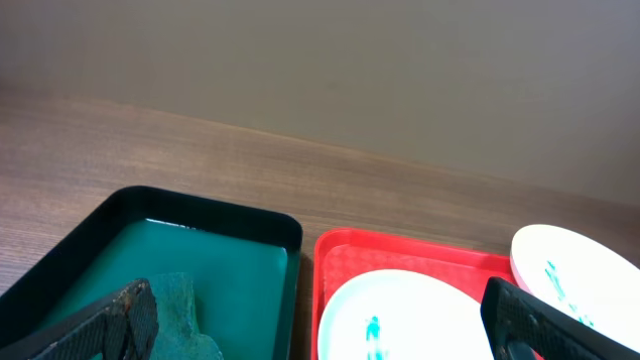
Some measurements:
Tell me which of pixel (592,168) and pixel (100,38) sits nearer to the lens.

pixel (100,38)

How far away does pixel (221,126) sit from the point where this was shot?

58.5 cm

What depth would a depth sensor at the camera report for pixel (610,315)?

36.0 cm

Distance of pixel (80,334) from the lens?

6.7 cm

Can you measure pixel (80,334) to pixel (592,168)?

82.5 cm

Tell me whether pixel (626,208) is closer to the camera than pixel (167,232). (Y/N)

N

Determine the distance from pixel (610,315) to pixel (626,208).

44.0 cm

